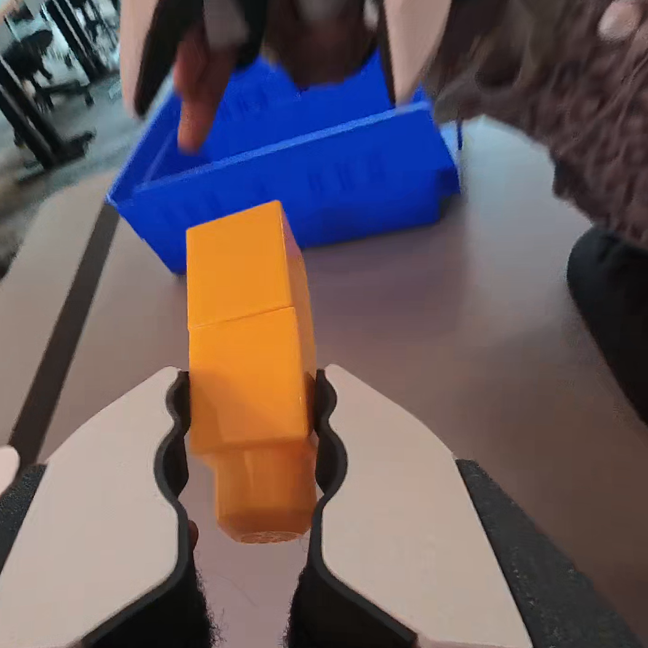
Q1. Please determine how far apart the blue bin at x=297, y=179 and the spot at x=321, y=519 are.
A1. My estimate is 14.5 in.

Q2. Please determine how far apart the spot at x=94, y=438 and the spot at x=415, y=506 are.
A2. My estimate is 2.5 in.

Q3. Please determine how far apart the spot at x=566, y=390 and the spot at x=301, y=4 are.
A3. My estimate is 9.4 in.

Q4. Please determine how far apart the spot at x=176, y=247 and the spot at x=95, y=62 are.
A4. My estimate is 161.8 in.

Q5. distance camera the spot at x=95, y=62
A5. Its depth is about 150.2 in.

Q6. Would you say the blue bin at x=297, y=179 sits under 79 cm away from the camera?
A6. Yep

